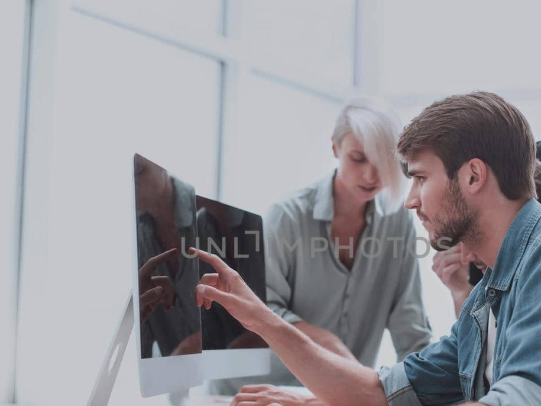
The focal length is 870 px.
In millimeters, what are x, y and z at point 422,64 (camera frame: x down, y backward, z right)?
(-765, -4814, 844)

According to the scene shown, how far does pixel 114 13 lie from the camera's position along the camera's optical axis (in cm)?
332

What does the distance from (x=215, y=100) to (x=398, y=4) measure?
4.89 feet

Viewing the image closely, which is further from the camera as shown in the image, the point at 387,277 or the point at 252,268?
the point at 387,277

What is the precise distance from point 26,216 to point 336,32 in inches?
91.0

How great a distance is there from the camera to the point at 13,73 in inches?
119

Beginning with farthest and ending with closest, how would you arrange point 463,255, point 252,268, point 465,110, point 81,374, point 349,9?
point 349,9, point 81,374, point 252,268, point 463,255, point 465,110

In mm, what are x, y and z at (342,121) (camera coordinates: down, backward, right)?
(-247, -2626, 217)

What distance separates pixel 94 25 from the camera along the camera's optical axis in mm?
3320

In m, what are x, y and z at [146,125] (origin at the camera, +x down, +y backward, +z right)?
(-0.31, -3.56, -0.50)

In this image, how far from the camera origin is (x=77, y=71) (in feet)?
10.6

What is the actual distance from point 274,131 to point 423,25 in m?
1.17

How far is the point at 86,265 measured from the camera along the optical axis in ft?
10.7

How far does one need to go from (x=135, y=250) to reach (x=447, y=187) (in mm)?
506

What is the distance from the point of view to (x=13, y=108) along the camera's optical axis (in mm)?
3027

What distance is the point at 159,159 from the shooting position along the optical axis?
11.9ft

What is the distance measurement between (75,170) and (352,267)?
114 centimetres

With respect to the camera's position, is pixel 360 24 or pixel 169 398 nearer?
pixel 169 398

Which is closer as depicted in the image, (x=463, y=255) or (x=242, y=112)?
(x=463, y=255)

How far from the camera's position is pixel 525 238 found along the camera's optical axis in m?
1.29

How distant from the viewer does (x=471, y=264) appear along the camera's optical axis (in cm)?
218

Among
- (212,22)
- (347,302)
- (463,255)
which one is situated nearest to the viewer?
(463,255)

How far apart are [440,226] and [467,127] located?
0.16 m
